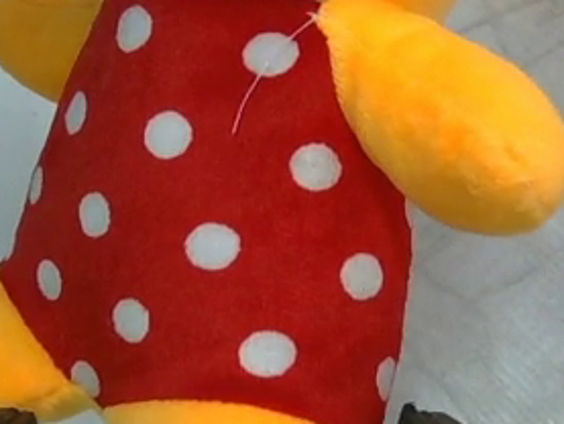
Operator: From pixel (410, 90), how far is pixel (377, 396)?
A. 0.034m
B. 0.051m
C. 0.074m
Robot: B. 0.051m
Operator: What distance is pixel (106, 357) from the camera at?
A. 0.521m
B. 0.136m
C. 0.267m
Robot: B. 0.136m
Operator: What distance separates pixel (178, 123) from the camera?
A. 0.052m
B. 0.083m
C. 0.033m
D. 0.133m
Robot: D. 0.133m
Operator: Tell me the distance from the viewpoint to pixel (377, 396).
A. 0.249m
B. 0.136m
C. 0.074m
Robot: B. 0.136m
Operator: Report the depth value at pixel (300, 80).
A. 0.072m
B. 0.245m
C. 0.132m
D. 0.451m
Robot: C. 0.132m
Operator: Give the depth of pixel (155, 86) relative to the camera.
A. 0.085m
B. 0.135m
C. 0.053m
Robot: B. 0.135m
Operator: Depth reading at pixel (212, 241)?
A. 0.060m
B. 0.130m
C. 0.278m
Robot: B. 0.130m
